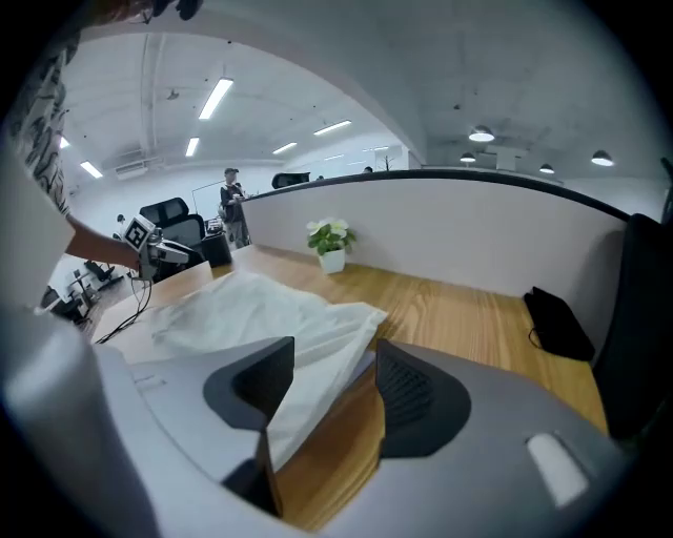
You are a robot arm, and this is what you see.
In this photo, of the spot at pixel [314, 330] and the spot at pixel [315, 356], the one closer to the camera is the spot at pixel [315, 356].
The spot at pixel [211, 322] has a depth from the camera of 0.261 meters.
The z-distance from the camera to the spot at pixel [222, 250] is 0.557 meters.
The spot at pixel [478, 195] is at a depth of 0.236 meters.
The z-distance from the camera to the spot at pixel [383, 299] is 0.315 meters.
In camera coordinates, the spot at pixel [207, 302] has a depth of 0.320 meters.
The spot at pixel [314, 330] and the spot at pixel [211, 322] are 0.217 meters apart.
